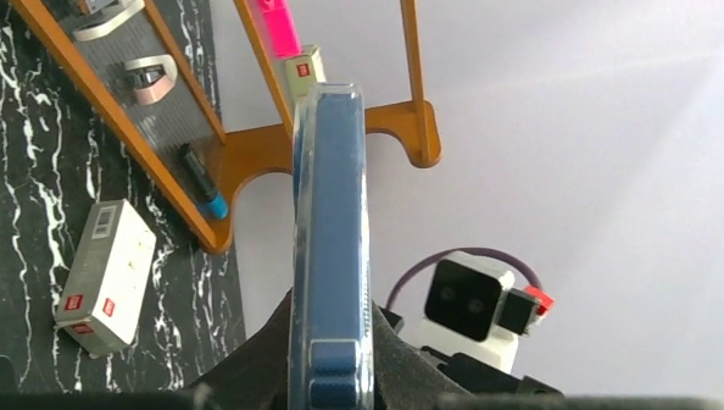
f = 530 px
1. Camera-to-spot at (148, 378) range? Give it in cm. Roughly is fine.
Roughly 48 cm from the viewpoint.
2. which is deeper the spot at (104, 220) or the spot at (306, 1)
I'd go with the spot at (306, 1).
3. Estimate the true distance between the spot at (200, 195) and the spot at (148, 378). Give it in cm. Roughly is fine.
My estimate is 22 cm.
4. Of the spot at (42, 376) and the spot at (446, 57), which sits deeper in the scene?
It would be the spot at (446, 57).
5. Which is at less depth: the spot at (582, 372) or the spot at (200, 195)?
The spot at (200, 195) is closest.
